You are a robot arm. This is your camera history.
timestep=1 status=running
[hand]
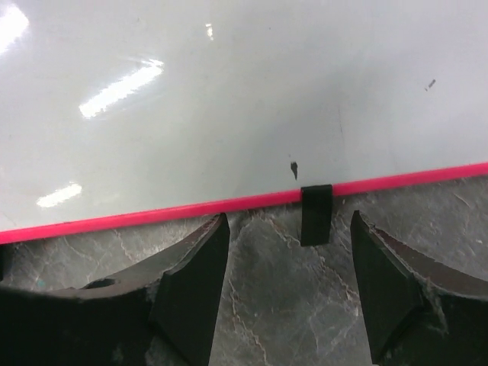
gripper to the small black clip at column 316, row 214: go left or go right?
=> Right.
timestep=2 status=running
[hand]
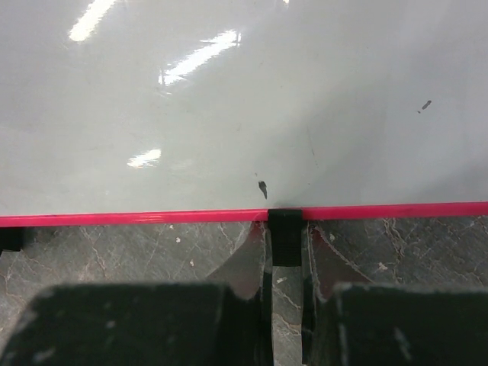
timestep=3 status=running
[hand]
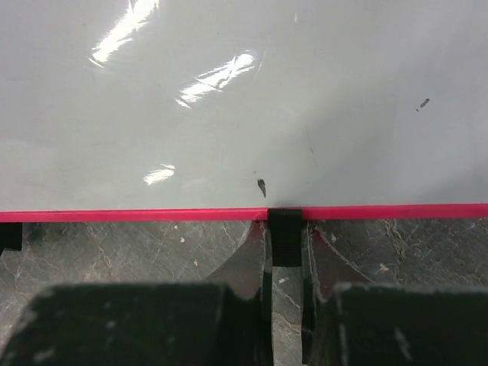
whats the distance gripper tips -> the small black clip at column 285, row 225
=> 0.9 inches.
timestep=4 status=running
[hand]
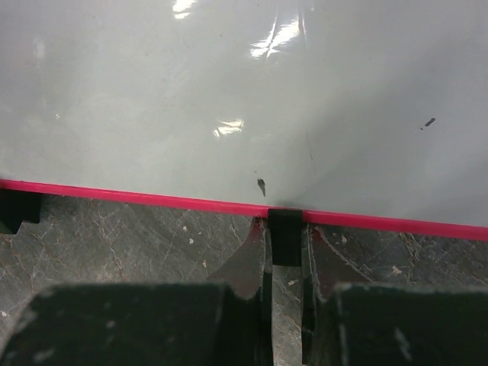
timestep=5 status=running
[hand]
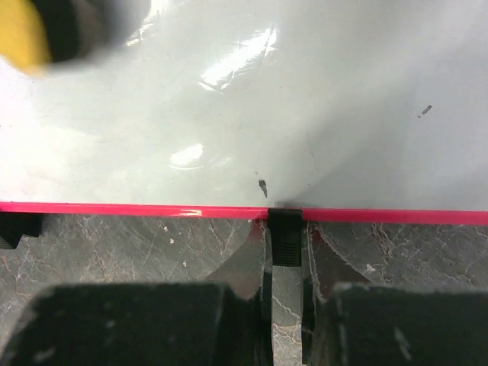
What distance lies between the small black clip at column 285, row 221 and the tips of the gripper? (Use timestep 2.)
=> 0.7 inches.
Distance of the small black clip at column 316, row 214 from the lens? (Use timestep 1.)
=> 5.6 inches.
